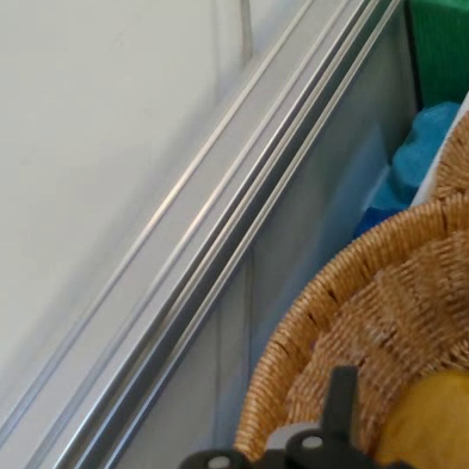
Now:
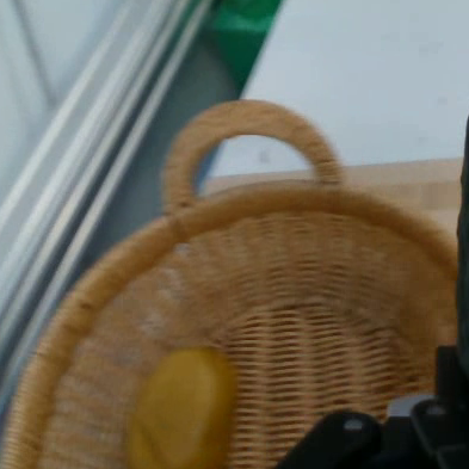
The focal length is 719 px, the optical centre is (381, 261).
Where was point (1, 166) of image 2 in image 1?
[189, 115]
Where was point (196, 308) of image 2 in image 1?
[435, 315]
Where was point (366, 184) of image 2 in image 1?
out of view
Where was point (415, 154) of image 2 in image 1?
out of view
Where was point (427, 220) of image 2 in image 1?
out of view
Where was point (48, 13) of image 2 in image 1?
out of view
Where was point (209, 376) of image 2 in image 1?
out of view
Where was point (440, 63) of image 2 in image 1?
out of view
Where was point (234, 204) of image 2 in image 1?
out of view
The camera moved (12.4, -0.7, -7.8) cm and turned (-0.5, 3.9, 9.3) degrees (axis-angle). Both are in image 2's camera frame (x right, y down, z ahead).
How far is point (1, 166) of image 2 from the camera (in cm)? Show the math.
In image 1: (189, 115)
Lens distortion: too large to triangulate
Depth ≈ 62.8 cm
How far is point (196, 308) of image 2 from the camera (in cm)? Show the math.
In image 1: (435, 315)
Lens distortion: small
With the camera's turn undone = (435, 315) rotated by (0.5, -3.9, -9.3) degrees = (394, 303)
Disparity in x = 394 − 196 = 198 px
Pixels from centre = 394 − 381 = 13 px
Depth = (focal length × move right − pixels from centre × move ahead) ÷ disparity = (719 × 12.4 − 13 × (-7.8)) ÷ 198 = (8915.6 − (-101.4)) ÷ 198 = 9017 ÷ 198 = 45.5 cm
